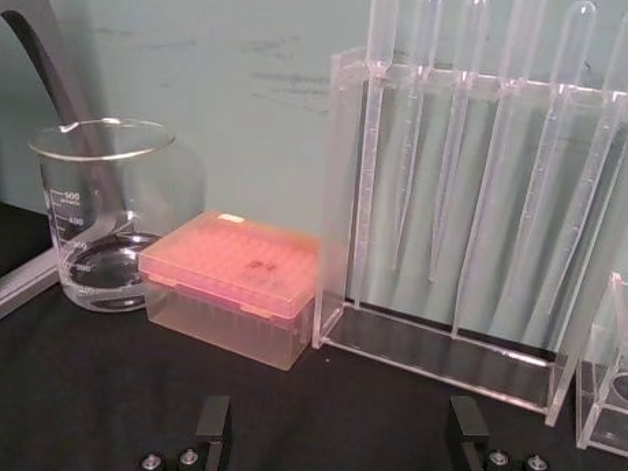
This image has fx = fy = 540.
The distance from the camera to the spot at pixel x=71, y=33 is 16.5 inches.
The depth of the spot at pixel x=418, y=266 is 14.9 inches.
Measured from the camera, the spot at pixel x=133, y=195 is 13.8 inches away.
